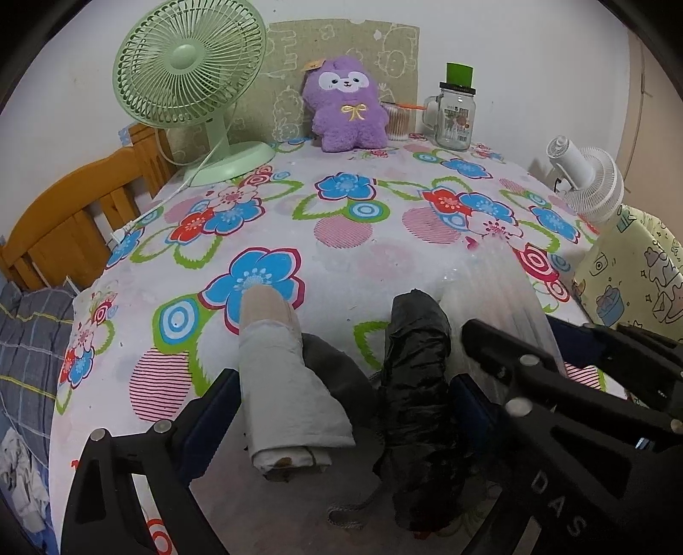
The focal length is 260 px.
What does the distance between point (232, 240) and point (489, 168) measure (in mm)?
421

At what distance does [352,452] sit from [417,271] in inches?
5.40

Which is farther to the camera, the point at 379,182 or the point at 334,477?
the point at 379,182

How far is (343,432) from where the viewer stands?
0.256 ft

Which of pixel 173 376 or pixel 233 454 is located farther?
pixel 173 376

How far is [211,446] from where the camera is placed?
0.072m

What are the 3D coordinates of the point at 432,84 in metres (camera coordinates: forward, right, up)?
(0.426, 0.200, 0.488)

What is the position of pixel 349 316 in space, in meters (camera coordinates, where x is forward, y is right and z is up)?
(0.170, 0.003, -0.012)

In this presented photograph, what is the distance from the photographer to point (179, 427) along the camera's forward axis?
0.064m

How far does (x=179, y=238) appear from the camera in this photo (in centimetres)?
24.4

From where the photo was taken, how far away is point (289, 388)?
0.080 m

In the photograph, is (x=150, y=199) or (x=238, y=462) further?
(x=150, y=199)

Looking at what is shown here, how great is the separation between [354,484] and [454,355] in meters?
0.078

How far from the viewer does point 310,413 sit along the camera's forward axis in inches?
2.96

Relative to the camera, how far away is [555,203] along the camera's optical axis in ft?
0.988

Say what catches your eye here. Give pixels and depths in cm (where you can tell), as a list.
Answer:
- flowered table (354, 256): 20.9 cm
- rolled grey-white sock (282, 384): 8.1 cm
- dark grey cloth (337, 372): 10.9 cm
- purple plush (346, 111): 35.5 cm
- white fan (589, 184)
- green fan (188, 77)

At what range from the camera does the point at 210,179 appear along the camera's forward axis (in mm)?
343

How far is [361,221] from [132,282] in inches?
9.44
